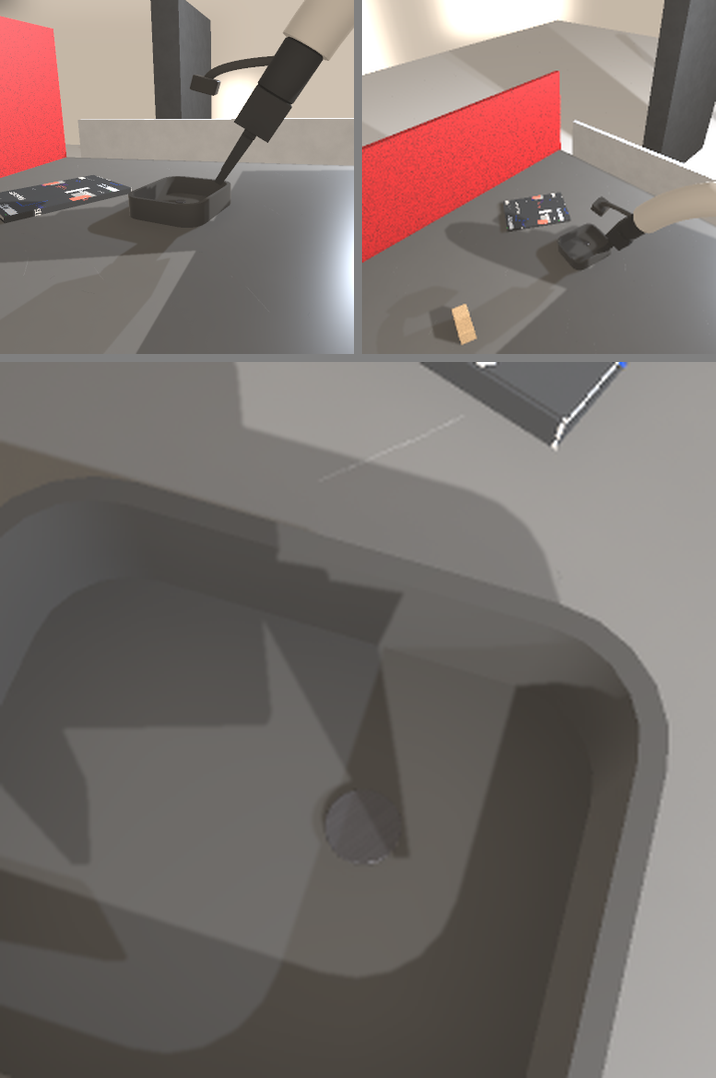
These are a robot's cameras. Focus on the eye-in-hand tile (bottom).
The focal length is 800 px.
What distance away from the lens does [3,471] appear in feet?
0.743

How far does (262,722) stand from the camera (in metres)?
0.198

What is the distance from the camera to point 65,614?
208 mm

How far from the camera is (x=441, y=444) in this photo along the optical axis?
0.232 metres
